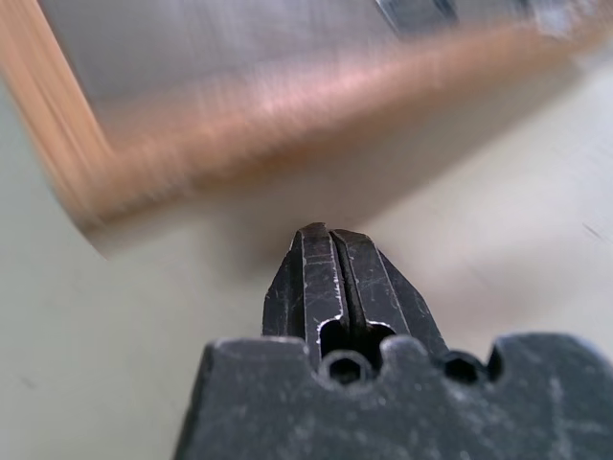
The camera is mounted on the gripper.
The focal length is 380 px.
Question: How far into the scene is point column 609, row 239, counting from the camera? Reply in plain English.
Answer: Somewhere near 119 millimetres.

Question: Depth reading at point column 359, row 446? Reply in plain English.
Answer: Maybe 43 millimetres.

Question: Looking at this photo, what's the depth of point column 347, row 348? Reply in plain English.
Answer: Around 67 millimetres.

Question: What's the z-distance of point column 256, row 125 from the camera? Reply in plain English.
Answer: Around 81 millimetres.

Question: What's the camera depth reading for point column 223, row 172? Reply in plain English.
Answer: Its depth is about 81 millimetres.

